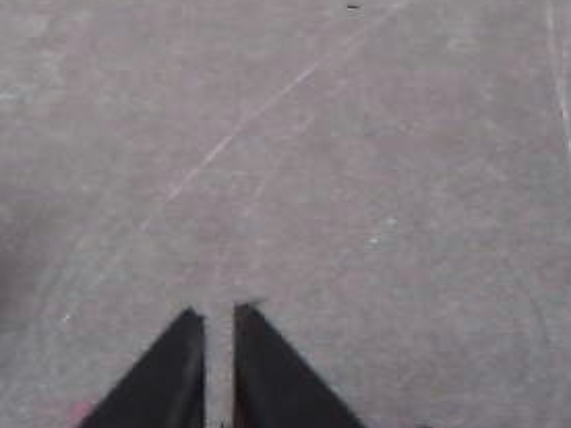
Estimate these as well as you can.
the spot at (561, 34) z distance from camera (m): 0.431
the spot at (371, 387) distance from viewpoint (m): 0.267
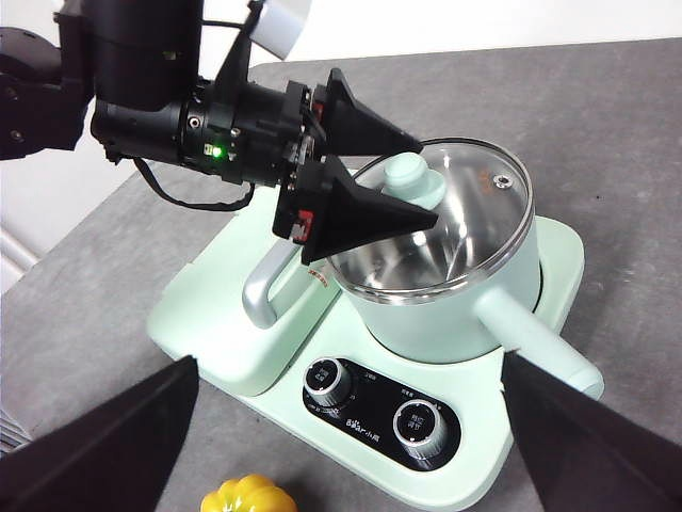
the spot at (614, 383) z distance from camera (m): 0.360
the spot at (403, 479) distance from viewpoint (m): 0.315
